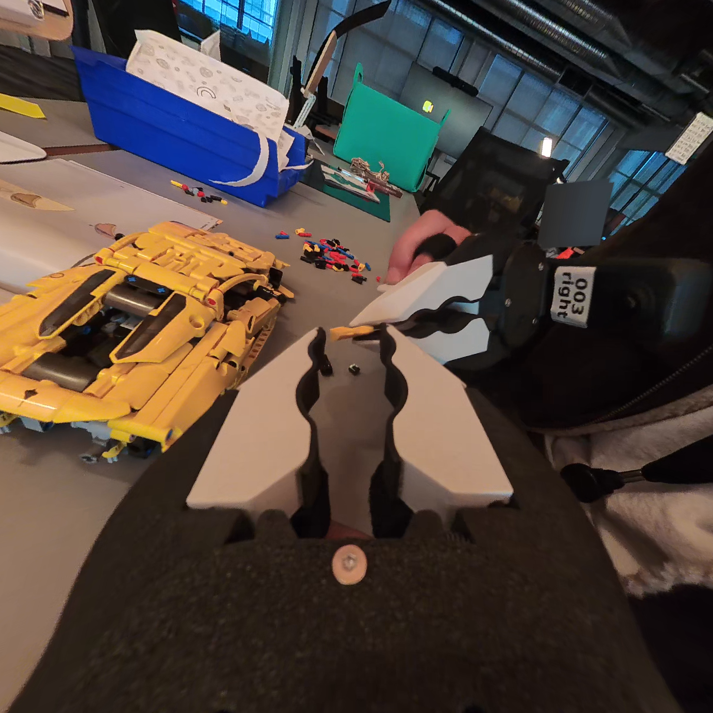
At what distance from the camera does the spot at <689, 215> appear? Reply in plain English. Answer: Roughly 22.9cm.
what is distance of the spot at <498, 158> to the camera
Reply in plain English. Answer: I'd say 116.9cm.
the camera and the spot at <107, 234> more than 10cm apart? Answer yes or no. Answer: Yes.
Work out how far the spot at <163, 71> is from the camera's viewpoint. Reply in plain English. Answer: Looks like 47.6cm.
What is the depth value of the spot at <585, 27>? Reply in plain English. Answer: Around 369.3cm.
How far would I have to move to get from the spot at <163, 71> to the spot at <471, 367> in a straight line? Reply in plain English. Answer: Around 65.9cm.
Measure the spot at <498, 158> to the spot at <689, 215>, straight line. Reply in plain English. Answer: Best guess: 118.9cm.
